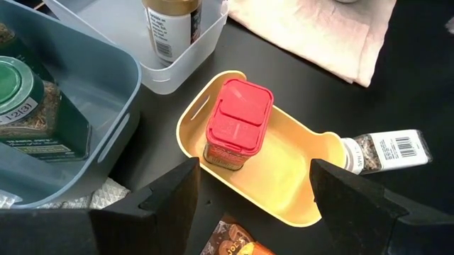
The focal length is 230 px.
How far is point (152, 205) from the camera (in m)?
0.063
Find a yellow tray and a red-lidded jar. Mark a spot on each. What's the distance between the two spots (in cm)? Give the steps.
Yellow tray: pixel (272, 181), depth ≈ 26.2 cm
Red-lidded jar: pixel (237, 125), depth ≈ 19.1 cm
Gap in the image plane ≈ 7.6 cm
Depth gap = 26.2 − 19.1 = 7.1 cm
Distance = √(gap in the image plane² + depth gap²) = √(7.6² + 7.1²) = 10.4 cm
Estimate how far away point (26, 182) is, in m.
0.214
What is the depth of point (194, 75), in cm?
29.7
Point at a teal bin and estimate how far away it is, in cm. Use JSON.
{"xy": [95, 71], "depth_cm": 24.2}
